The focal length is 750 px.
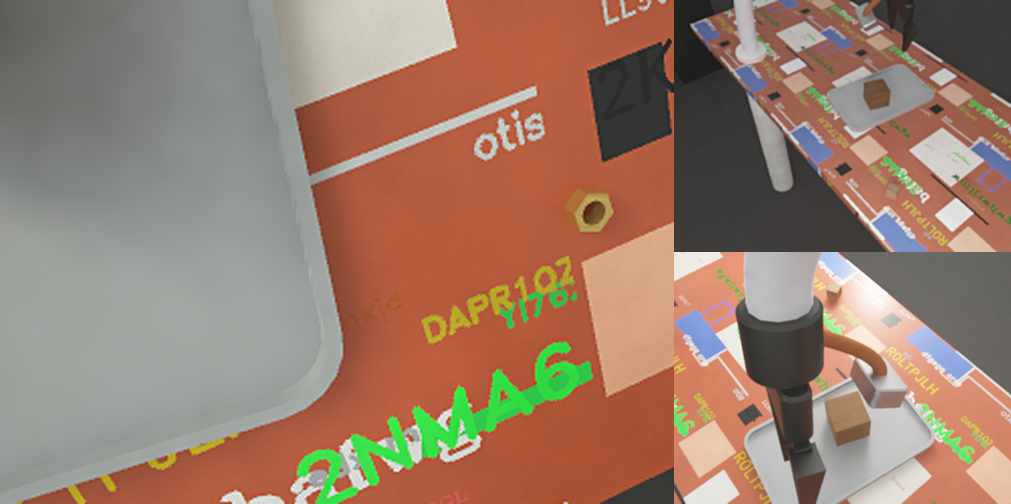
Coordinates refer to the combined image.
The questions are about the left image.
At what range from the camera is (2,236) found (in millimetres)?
203

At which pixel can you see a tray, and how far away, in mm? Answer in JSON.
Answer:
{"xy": [43, 195], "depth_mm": 201}

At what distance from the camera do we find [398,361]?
9.92 inches

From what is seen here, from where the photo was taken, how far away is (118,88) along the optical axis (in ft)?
0.642

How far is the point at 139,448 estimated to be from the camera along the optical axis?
0.229 metres

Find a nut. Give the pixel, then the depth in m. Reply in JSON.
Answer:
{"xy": [598, 212], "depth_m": 0.245}

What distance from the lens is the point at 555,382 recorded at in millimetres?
273

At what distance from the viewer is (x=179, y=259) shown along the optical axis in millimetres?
217
